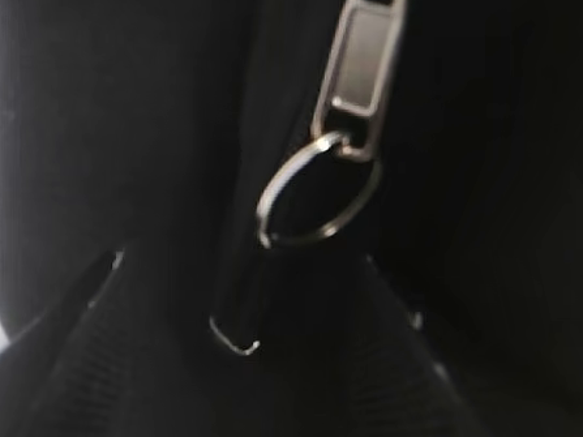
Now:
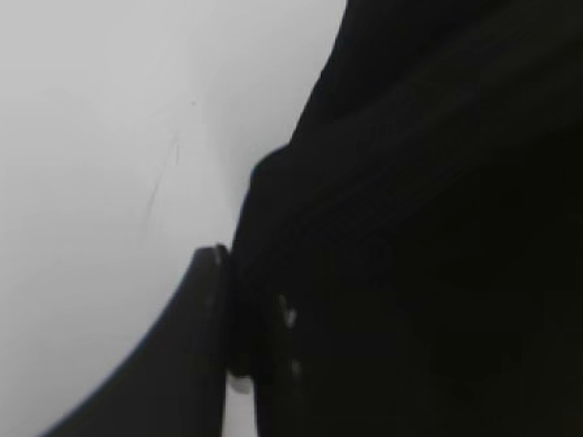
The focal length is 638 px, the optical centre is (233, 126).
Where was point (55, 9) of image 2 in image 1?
out of view
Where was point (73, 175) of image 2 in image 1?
out of view
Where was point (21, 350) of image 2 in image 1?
out of view
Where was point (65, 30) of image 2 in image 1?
out of view
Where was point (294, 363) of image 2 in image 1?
on the gripper
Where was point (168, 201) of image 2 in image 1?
out of view
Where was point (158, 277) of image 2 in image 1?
out of view
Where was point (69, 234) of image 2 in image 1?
out of view
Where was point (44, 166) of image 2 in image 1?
out of view
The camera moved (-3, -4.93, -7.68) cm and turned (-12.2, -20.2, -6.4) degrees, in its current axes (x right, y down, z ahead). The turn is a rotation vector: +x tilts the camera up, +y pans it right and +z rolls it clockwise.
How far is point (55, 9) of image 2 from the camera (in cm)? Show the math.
In image 1: out of view, so can't triangulate
Depth by eye: about 39.4 cm
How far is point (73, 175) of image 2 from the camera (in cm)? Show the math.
In image 1: out of view, so can't triangulate
Depth by eye: about 32.2 cm
